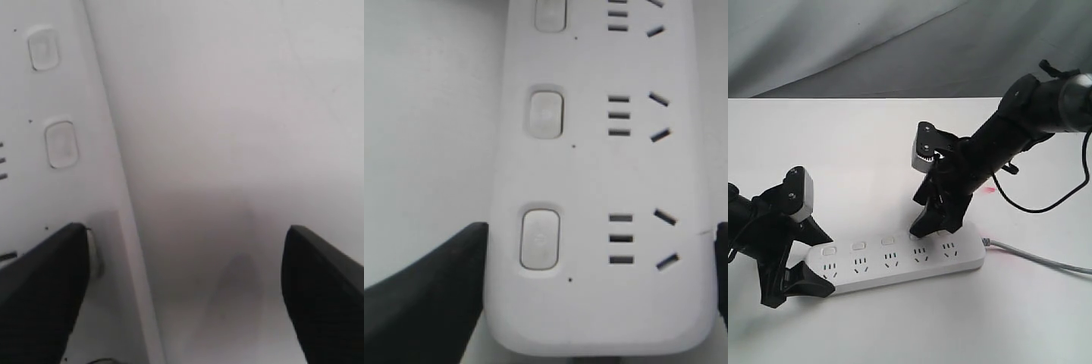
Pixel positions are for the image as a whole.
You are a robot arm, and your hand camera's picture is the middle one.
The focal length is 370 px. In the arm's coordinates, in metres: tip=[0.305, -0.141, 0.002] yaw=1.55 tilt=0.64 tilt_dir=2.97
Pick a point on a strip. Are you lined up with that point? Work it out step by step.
Strip: pixel (602, 174)
Spot straight below the gripper: (606, 264)
Gap right in the picture: about -0.002 m
Gap up in the picture: about 0.028 m
Picture right, in the arm's axes = (cos(yaw), sin(yaw)) = (cos(1.55), sin(1.55)) = (0.021, 1.000)
Picture up, in the arm's axes = (-sin(yaw), cos(yaw)) = (-1.000, 0.021)
Move = gap right * picture right + gap up * picture up = -0.002 * (0.021, 1.000) + 0.028 * (-1.000, 0.021) = (-0.028, -0.001) m
Goal = tip + move = (0.305, -0.141) + (-0.028, -0.001) = (0.277, -0.142) m
Length of the move = sqrt((-0.028)^2 + (-0.001)^2) = 0.028 m
Lined up (within 0.02 m)? 0.028 >= 0.02, so no
